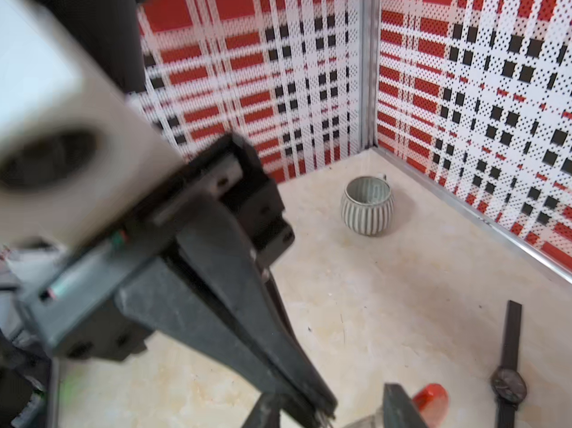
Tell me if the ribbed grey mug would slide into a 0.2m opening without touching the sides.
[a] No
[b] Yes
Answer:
b
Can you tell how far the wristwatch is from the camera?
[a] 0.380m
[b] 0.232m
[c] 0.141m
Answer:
a
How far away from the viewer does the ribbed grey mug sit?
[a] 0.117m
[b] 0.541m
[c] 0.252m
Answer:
b
